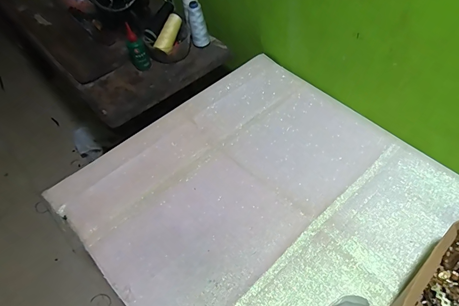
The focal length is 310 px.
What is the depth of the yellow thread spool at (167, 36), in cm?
82.5
